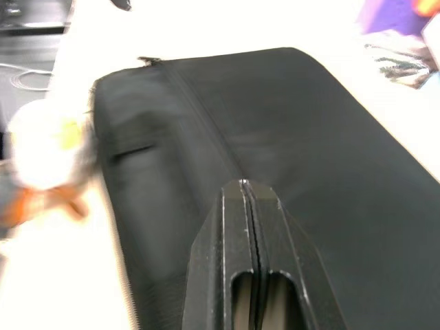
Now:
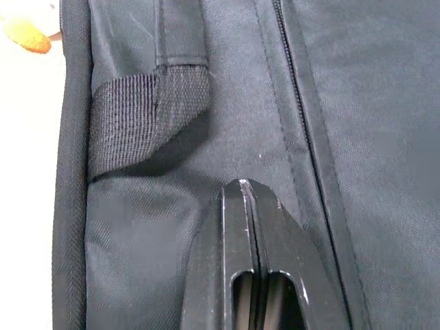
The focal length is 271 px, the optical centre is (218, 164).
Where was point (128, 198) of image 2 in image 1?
[157, 237]
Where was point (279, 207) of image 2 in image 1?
on the gripper
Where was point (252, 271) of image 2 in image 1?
on the gripper
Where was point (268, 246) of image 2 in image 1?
on the gripper
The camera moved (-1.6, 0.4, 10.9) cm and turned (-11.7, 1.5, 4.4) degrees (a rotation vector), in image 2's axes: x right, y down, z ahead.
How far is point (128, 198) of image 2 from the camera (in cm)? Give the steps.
Same point in image 1: (157, 237)
Lens distortion: small
Corrected for the turn = (157, 237) rotated by (11.7, -1.5, -4.4) degrees = (155, 185)
Parallax in x = 155 - 128 = 27 px
Pixels from centre = 155 - 218 = -63 px
Depth = (focal length * move right - pixels from centre * move ahead) / parallax = (271 * (-1.6) - (-63) * 10.9) / 27 = (-433.6 - (-686.7)) / 27 = 253.1 / 27 = 9.4 cm
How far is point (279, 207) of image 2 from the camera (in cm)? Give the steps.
Same point in image 1: it moves with the camera, so can't triangulate
Depth by eye ≈ 7.5 cm
